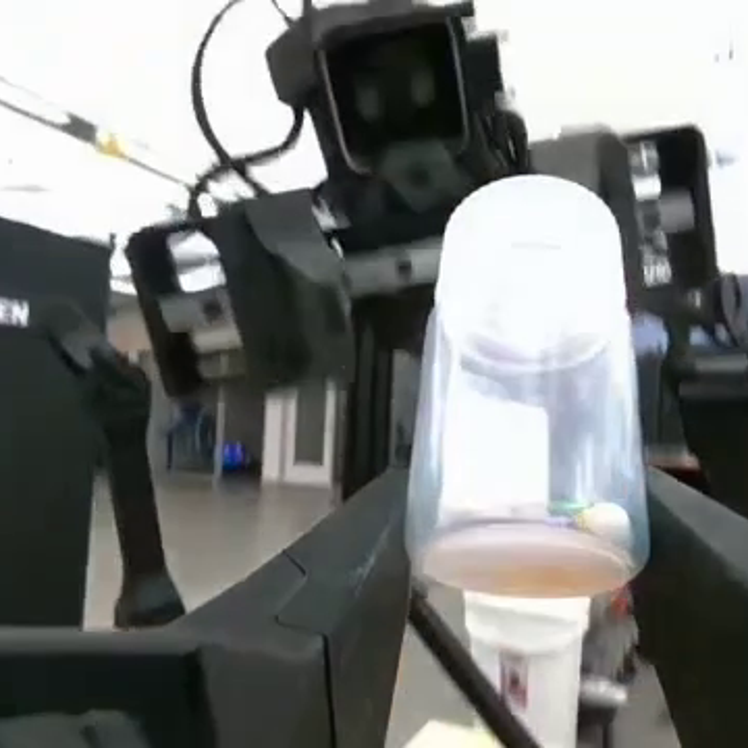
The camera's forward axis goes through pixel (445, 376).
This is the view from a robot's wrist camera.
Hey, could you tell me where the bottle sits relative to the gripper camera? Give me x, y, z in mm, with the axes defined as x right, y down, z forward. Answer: 9, 12, 81
